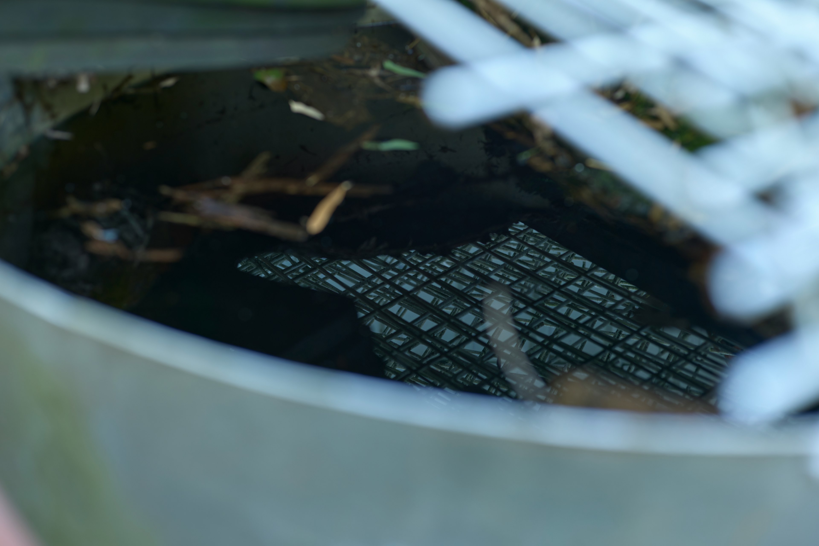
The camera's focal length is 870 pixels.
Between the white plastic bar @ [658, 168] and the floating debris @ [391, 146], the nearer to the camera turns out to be the white plastic bar.
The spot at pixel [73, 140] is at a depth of 19.7 inches.
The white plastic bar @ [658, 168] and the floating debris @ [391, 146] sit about 6.7 inches from each other.
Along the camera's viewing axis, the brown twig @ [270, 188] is 19.7 inches out.
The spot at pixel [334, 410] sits 10.8 inches from the camera.
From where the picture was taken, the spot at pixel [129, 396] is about 11.5 inches away.
